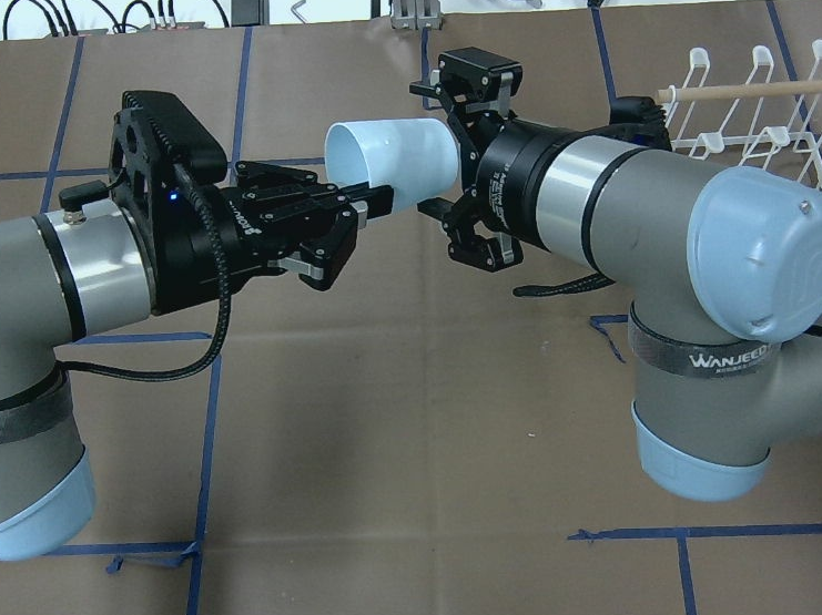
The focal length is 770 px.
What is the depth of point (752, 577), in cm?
75.3
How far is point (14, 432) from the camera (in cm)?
42.9
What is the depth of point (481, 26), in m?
1.07
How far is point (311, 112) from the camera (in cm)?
102.9
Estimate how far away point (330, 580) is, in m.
0.77
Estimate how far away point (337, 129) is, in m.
0.58
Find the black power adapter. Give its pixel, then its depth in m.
(249, 1), 1.205 m
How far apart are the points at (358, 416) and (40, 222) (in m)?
0.47
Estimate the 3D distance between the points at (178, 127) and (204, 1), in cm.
93.0
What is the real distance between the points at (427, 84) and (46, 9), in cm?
91.4
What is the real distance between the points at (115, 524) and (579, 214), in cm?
61.4
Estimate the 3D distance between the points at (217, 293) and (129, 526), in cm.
43.3
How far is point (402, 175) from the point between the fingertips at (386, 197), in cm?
2.0
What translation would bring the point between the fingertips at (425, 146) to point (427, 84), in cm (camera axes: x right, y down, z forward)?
0.1, -3.5, -4.0
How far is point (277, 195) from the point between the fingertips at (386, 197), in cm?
8.5
